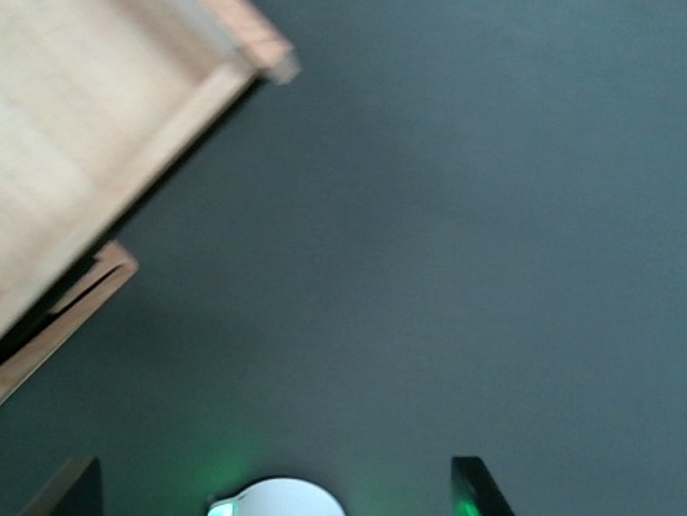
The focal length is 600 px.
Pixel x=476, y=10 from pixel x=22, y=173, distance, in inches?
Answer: About 17 inches, straight-line.
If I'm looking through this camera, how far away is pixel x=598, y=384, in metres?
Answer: 0.68 metres, roughly.
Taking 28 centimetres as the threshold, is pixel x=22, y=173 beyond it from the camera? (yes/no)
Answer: yes
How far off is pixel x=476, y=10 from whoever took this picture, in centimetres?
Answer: Around 56 centimetres.
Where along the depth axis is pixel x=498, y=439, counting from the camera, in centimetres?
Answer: Estimated at 69 centimetres.
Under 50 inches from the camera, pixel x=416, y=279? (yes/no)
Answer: yes
